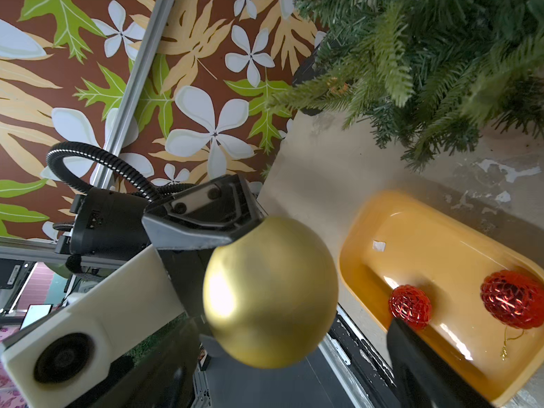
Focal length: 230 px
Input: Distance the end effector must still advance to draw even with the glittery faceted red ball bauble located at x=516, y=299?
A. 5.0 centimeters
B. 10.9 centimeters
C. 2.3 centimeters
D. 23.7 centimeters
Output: B
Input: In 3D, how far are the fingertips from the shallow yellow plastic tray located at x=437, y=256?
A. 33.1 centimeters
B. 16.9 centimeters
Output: A
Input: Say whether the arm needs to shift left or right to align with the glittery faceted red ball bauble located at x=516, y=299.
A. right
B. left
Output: A
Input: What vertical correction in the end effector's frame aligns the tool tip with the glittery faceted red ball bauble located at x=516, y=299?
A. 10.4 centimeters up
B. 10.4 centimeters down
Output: B
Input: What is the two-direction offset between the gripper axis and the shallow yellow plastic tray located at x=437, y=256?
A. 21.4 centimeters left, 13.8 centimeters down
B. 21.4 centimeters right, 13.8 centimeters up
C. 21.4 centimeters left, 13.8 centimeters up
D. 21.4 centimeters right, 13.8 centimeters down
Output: D
